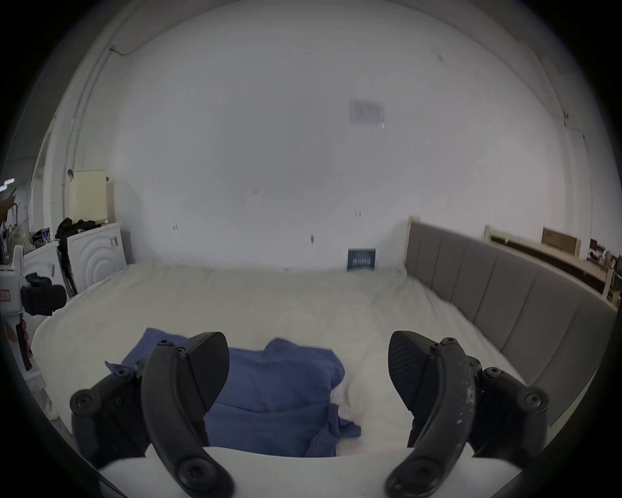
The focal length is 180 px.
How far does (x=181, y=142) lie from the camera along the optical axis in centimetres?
93.1

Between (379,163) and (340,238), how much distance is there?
51.6 cm

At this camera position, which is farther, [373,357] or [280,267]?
[280,267]

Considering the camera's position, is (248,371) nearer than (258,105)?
Yes

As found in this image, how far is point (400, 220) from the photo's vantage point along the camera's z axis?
1.062 meters

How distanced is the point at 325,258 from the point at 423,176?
2.765 feet

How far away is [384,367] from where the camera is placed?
0.384 metres

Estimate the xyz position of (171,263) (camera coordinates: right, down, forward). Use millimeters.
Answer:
(-1080, 105, 1157)

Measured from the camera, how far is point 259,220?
107.7cm

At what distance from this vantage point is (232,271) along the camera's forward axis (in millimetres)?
1025

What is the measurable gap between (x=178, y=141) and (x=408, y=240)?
1.665 metres

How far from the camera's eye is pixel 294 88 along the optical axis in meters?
0.853

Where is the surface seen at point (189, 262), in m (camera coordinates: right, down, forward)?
(-0.891, 0.096, 1.152)

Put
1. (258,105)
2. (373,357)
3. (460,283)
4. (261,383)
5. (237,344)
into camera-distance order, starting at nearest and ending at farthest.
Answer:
(261,383) < (373,357) < (237,344) < (460,283) < (258,105)

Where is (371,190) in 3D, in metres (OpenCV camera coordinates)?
(0.359, -0.349, 1.023)

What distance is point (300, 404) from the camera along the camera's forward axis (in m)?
0.289

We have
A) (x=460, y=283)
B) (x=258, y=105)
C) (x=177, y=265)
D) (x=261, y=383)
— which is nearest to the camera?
(x=261, y=383)

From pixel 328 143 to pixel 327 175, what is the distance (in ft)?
0.651

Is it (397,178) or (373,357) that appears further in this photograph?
(397,178)

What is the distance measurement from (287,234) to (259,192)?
1.000 feet

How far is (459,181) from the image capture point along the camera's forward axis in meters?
0.974

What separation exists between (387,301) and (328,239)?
53.6cm

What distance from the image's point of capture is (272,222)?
1.079 metres
